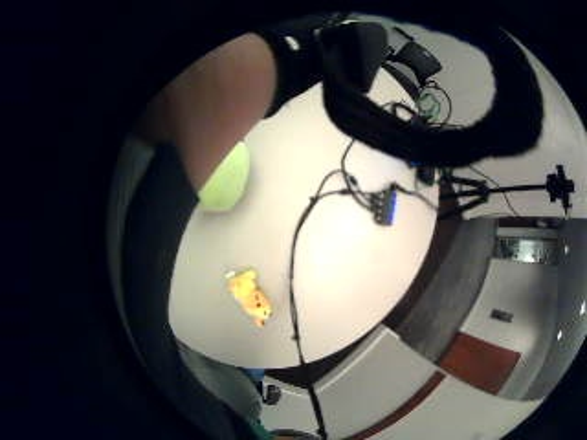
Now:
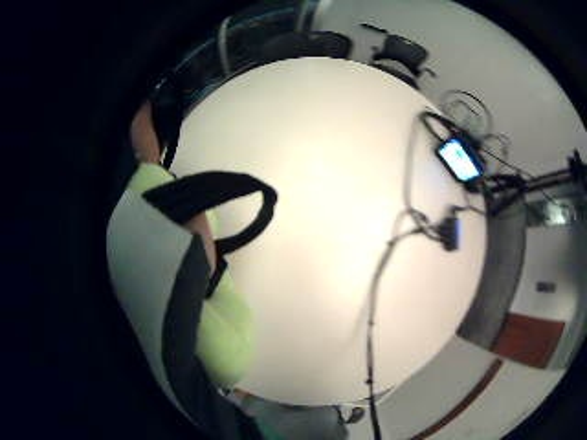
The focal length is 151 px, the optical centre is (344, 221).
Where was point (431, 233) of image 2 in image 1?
[361, 199]
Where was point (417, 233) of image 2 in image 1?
[344, 194]
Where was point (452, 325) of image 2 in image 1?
[379, 311]
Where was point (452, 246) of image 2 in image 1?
[385, 221]
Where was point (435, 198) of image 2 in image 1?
[376, 171]
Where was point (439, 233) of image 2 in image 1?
[370, 201]
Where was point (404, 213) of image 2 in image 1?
[335, 173]
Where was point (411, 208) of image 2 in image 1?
[344, 170]
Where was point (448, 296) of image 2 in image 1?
[376, 275]
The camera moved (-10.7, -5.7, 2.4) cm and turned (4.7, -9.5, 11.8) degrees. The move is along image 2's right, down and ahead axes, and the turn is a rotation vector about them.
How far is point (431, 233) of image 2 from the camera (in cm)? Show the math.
Match in image 1: (361, 199)
Lens distortion: too large to triangulate
Depth: about 29.5 cm
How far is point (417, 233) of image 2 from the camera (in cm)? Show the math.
Match in image 1: (344, 194)
Lens distortion: too large to triangulate
Depth: about 29.1 cm
